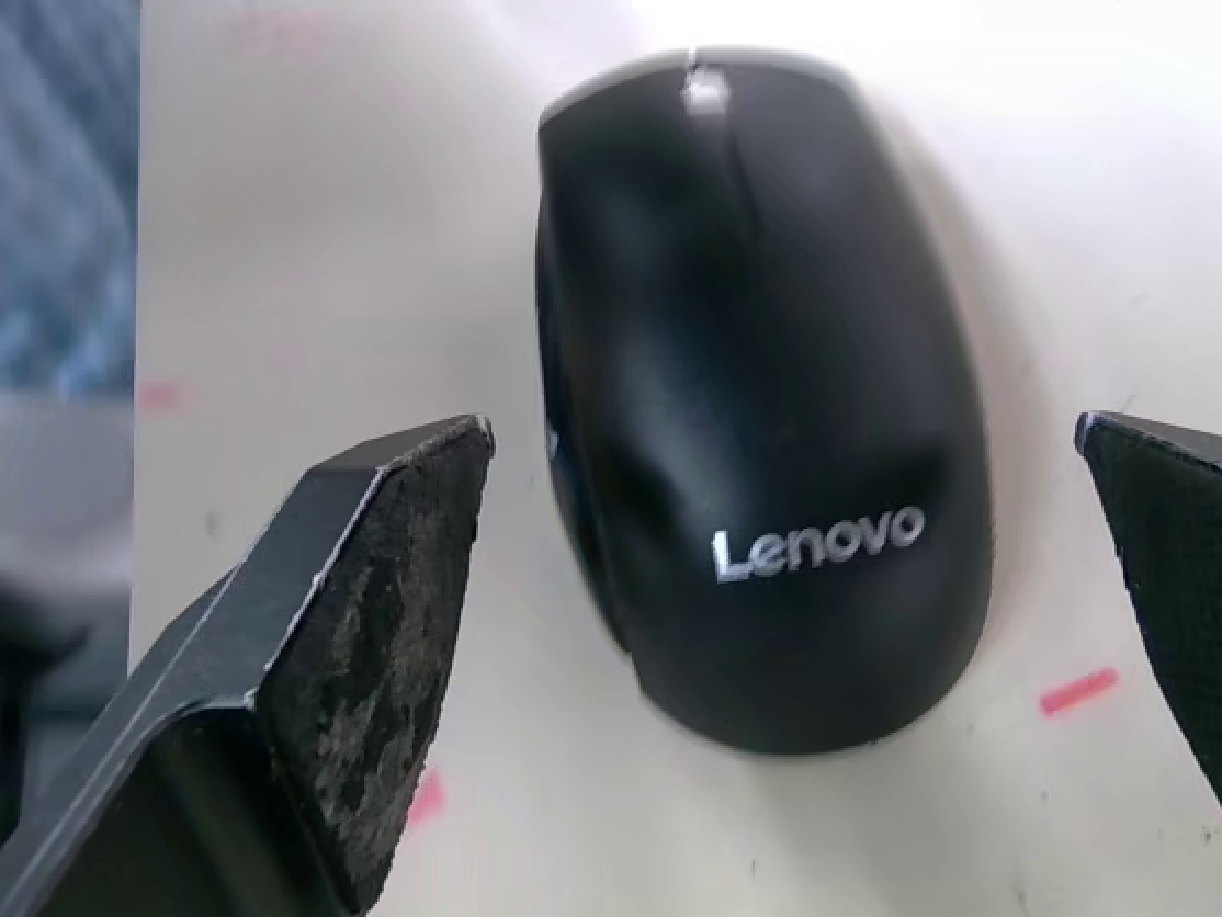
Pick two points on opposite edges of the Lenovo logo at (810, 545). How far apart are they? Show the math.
Physical size ≈ 2.9 cm
Opposite edges: (713, 558), (922, 531)
Size in pixels = sqrt((922 - 713)^2 + (558 - 531)^2) = 211 px
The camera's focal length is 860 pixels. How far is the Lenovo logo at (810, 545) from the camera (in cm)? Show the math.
Depth = focal length * physical size / size in pixels = 860 * 2.9 / 211 = 11.8 cm
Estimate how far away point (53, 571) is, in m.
0.322
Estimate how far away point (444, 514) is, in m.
0.080
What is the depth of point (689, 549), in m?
0.114
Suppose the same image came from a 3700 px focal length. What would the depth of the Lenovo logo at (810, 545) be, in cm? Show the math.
Depth = focal length * physical size / size in pixels = 3700 * 2.9 / 211 = 50.9 cm
